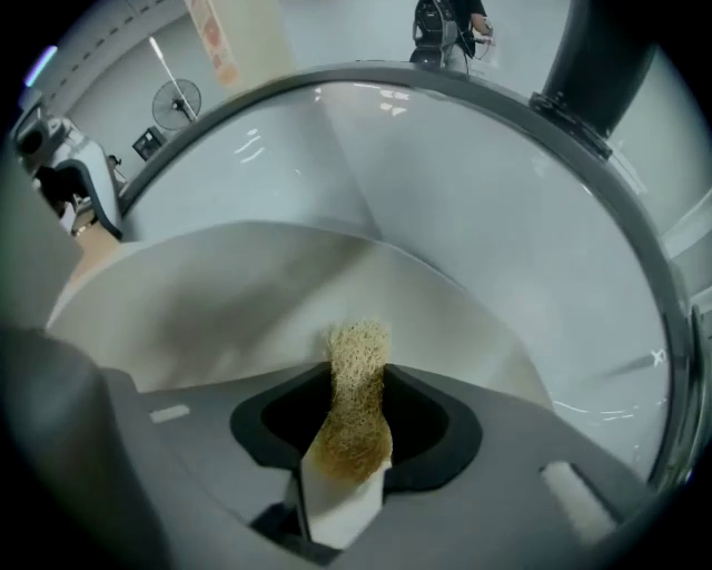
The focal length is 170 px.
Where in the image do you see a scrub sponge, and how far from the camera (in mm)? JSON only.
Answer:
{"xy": [357, 390], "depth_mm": 95}

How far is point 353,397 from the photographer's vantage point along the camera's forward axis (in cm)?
9.4

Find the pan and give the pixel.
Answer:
(221,300)

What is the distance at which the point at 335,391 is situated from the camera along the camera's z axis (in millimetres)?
93
